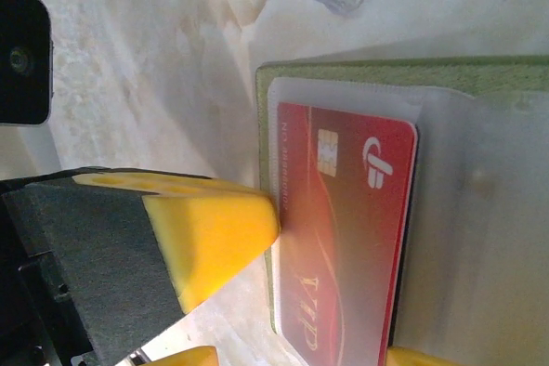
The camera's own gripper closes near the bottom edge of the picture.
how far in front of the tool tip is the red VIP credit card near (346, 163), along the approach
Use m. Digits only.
0.018

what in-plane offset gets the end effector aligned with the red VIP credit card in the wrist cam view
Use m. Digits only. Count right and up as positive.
0.011, 0.048

